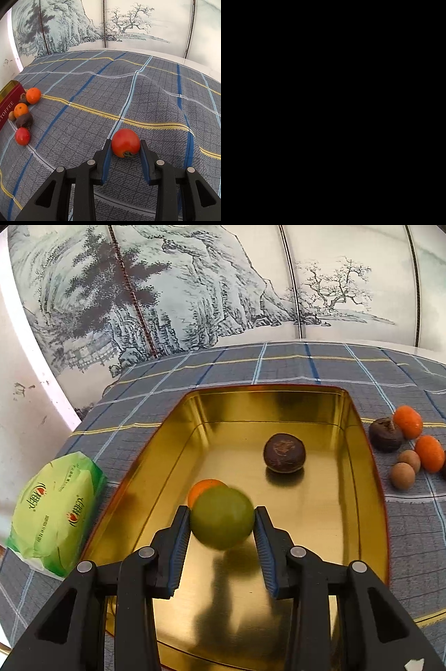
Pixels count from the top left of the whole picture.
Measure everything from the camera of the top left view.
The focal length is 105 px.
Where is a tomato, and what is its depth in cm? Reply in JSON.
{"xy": [125, 142], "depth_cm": 10.3}
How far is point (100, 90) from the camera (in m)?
0.20
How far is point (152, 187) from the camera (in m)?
0.09
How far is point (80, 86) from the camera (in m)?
0.21
